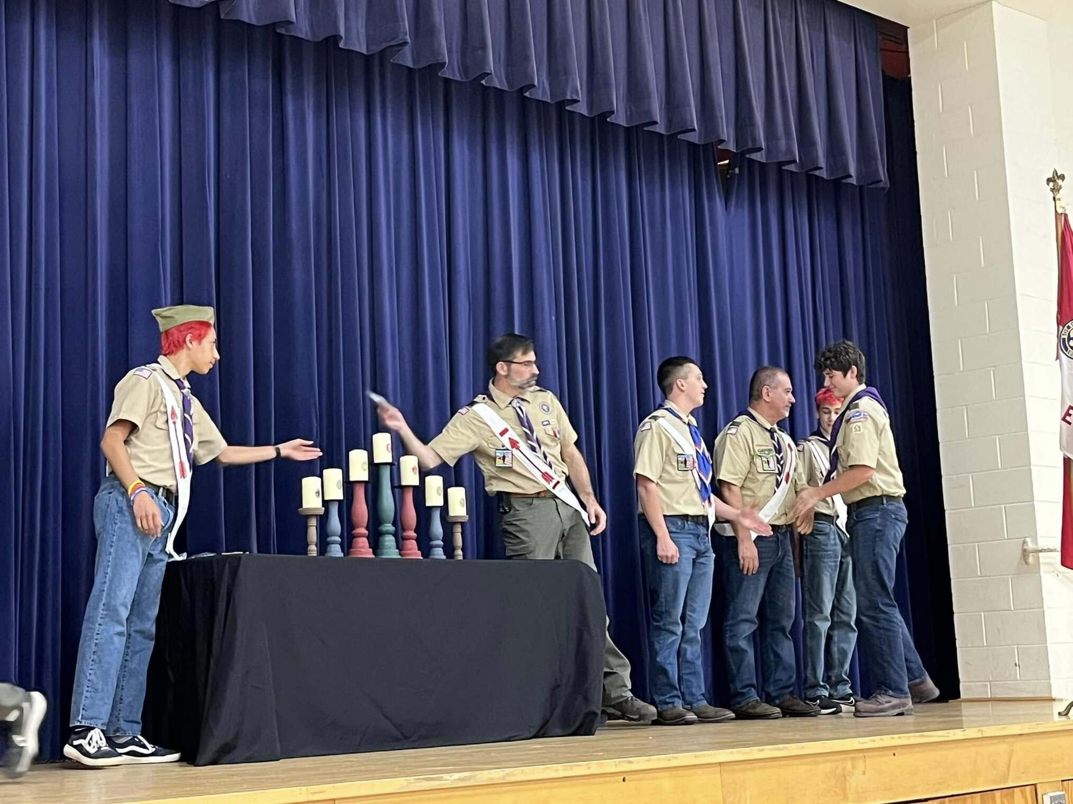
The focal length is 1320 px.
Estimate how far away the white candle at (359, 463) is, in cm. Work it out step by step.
Opposite edges: (358, 448), (358, 481)
Actual size ≈ 10.9 cm
Size in pixels = 481 − 448 = 33 px
Distance from the camera = focal length × actual size ÷ size in pixels = 1320 × 10.9 ÷ 33 = 436.0 cm
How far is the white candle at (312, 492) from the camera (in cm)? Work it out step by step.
Opposite edges: (312, 476), (311, 508)
Actual size ≈ 10.3 cm
Size in pixels = √((312 − 311)² + (508 − 476)²) = 32 px
Distance from the camera = focal length × actual size ÷ size in pixels = 1320 × 10.3 ÷ 32 = 424.9 cm
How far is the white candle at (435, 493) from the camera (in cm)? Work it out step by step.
Opposite edges: (434, 475), (434, 507)
Actual size ≈ 11.2 cm
Size in pixels = 507 − 475 = 32 px
Distance from the camera = focal length × actual size ÷ size in pixels = 1320 × 11.2 ÷ 32 = 462.0 cm
